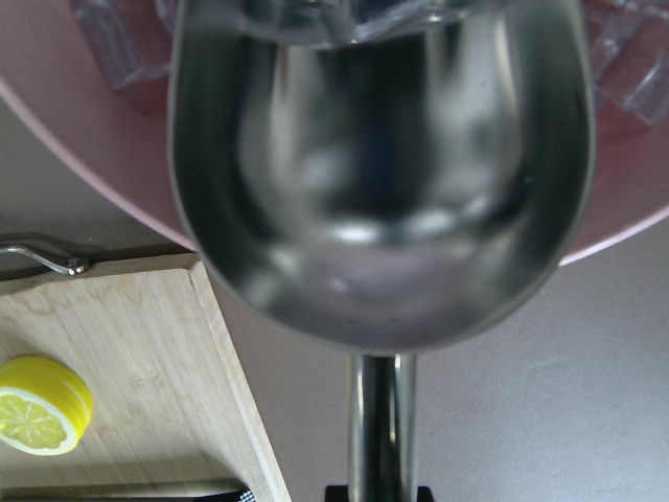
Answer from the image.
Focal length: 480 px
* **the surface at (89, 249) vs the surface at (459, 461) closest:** the surface at (89, 249)
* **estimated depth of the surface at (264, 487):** 31.8 centimeters
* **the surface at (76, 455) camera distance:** 32.1 centimeters
